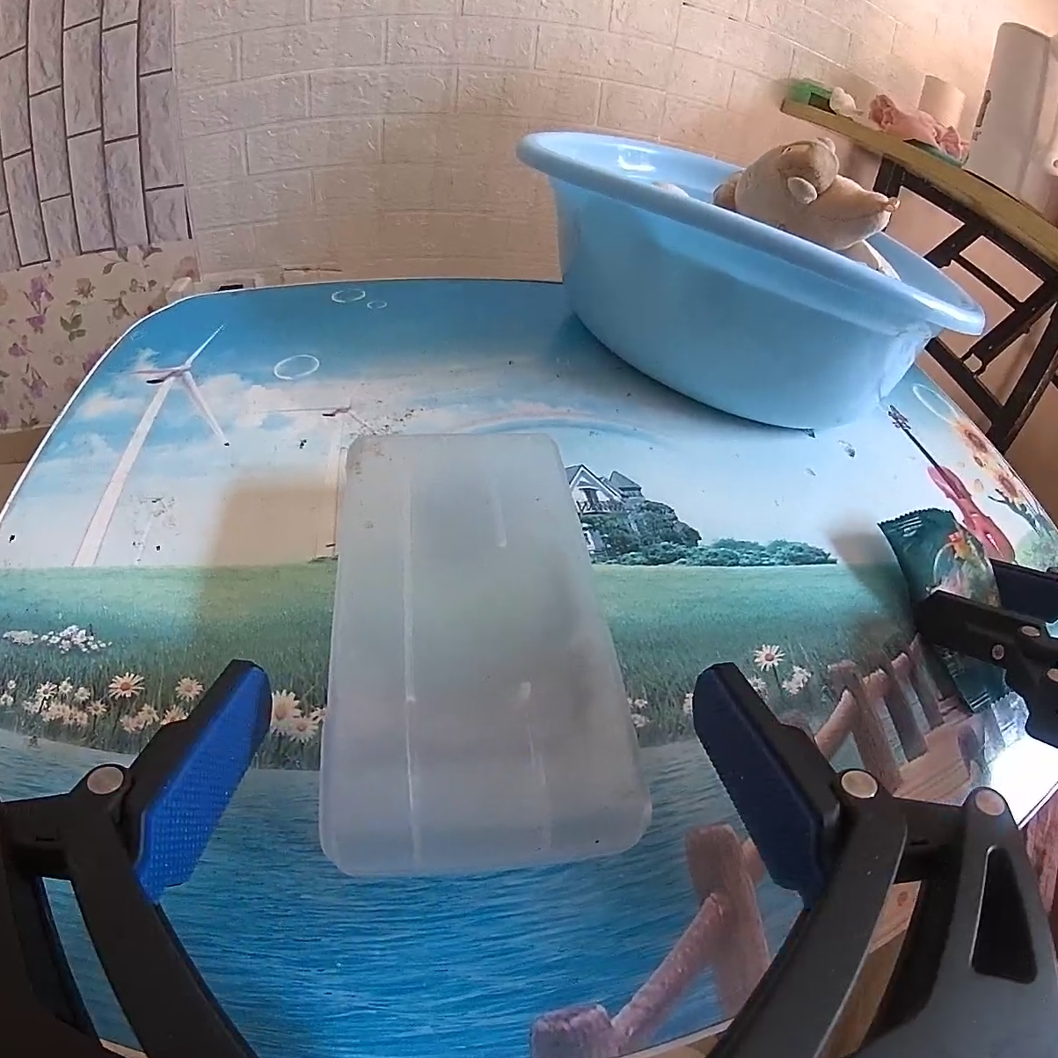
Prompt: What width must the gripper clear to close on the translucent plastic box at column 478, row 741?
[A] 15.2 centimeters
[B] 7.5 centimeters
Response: B

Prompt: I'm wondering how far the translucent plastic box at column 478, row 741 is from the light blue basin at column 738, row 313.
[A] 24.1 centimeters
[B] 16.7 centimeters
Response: B

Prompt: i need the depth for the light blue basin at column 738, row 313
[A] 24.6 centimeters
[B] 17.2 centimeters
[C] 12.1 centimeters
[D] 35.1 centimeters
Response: B

